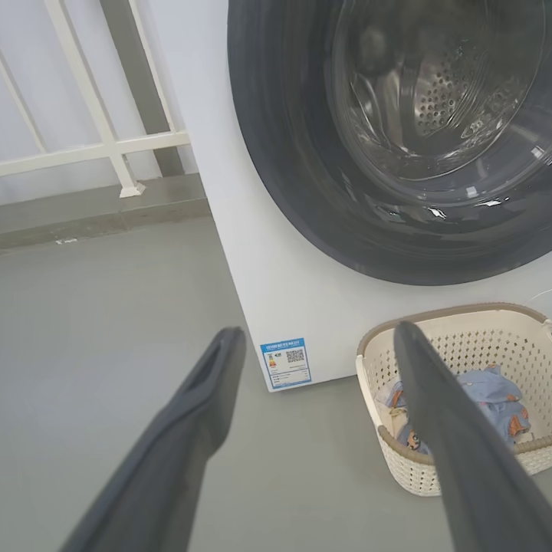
<question>Let me know whether the blue label sticker at pixel (x=284, y=353) exceeds 80 millimetres in width. Write 1 for yes and 0 for no.</question>
<answer>0</answer>
<question>How far from the washing machine at pixel (x=430, y=133) is the white railing at pixel (x=113, y=148)? Report lengths in mm.</question>
<answer>986 millimetres</answer>
<question>I need to know which of the washing machine at pixel (x=430, y=133) and the white railing at pixel (x=113, y=148) is farther from the camera.</question>
<answer>the white railing</answer>
<question>Distance of the blue label sticker at pixel (x=284, y=353) from the lens? Report lengths in mm.</question>
<answer>573 millimetres</answer>
